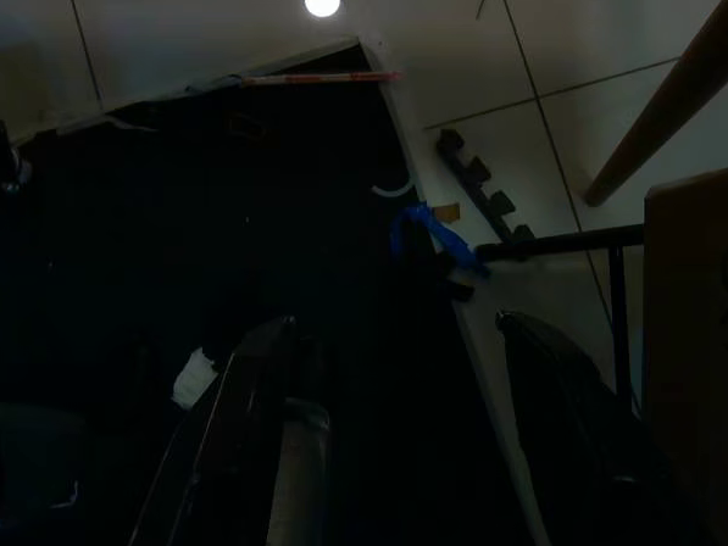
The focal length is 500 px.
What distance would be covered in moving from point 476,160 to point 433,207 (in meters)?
0.09

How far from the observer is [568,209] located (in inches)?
27.65

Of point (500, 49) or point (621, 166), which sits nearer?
point (621, 166)

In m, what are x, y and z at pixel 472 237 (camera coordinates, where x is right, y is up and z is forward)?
(0.148, 0.049, 0.689)

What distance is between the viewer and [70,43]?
709 millimetres

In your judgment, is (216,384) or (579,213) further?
(579,213)

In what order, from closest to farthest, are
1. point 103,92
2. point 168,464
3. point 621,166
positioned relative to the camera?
point 168,464
point 621,166
point 103,92

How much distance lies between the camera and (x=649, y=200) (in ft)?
0.98

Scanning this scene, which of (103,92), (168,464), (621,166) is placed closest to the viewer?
(168,464)

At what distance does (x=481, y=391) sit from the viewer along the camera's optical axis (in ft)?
2.22

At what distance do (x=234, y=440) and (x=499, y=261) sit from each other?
0.65 m

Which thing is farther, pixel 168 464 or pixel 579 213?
pixel 579 213

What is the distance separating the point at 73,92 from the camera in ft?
2.32

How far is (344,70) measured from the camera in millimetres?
704

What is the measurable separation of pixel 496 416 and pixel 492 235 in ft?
0.80

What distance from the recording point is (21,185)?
657 millimetres

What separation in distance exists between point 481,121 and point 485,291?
0.25 m

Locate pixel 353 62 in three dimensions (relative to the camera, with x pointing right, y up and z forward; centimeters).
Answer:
(-1.7, 30.0, 70.6)

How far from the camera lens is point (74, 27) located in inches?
27.90

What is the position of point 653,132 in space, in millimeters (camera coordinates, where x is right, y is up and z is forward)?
(256, 125, 443)

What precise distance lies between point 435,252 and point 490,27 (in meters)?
0.35

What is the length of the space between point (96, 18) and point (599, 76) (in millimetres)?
742

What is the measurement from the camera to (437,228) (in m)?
0.69
